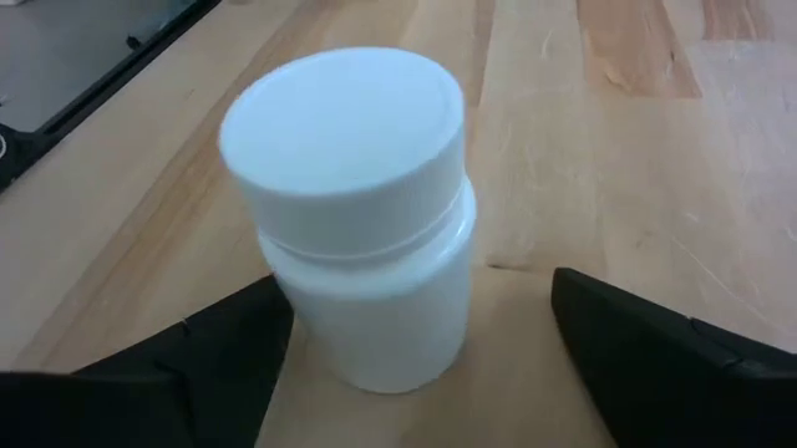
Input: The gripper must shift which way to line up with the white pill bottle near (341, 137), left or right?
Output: My answer: left.
